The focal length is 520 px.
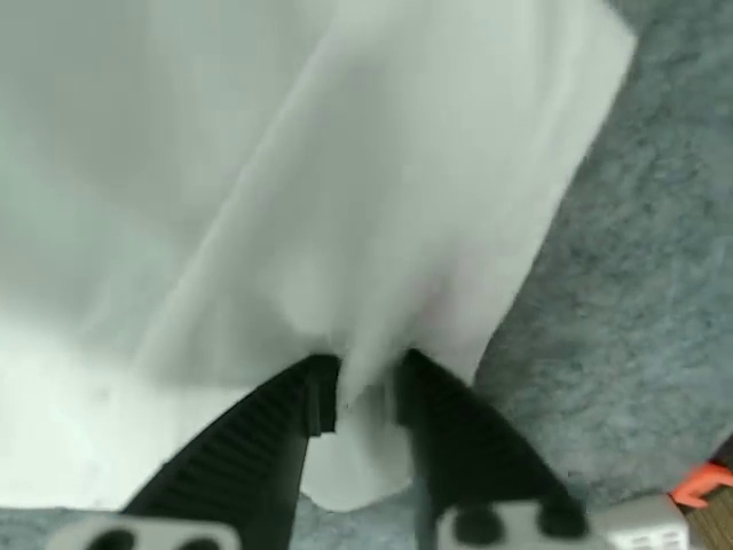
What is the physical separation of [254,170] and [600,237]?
0.079 metres

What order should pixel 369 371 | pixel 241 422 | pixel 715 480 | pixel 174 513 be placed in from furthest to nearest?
pixel 715 480 > pixel 369 371 > pixel 241 422 > pixel 174 513

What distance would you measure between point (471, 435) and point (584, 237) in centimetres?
5.3

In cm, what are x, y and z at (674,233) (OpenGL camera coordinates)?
(6.5, 0.9, -11.0)

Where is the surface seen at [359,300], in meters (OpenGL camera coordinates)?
(-0.002, -0.007, -0.145)

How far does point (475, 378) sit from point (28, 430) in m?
0.127

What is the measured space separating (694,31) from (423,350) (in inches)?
3.99

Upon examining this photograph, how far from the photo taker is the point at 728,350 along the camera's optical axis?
0.446ft

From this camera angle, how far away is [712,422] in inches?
6.15

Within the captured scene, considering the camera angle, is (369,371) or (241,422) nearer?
(241,422)

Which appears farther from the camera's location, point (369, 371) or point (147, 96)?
point (369, 371)

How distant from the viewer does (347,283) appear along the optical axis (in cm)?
14.3

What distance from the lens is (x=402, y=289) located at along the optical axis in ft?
0.465

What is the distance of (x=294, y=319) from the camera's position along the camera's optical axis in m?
0.147

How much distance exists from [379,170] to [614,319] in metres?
0.066

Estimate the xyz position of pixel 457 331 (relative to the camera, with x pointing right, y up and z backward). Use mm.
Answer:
(27, -16, -149)

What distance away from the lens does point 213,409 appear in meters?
0.156

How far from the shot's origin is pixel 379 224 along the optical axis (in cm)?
13.5

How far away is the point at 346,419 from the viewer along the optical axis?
16.0 centimetres

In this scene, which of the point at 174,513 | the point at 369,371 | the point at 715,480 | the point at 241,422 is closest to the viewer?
the point at 174,513

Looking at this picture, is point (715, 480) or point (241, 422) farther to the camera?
point (715, 480)

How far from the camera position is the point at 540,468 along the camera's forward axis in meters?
0.117
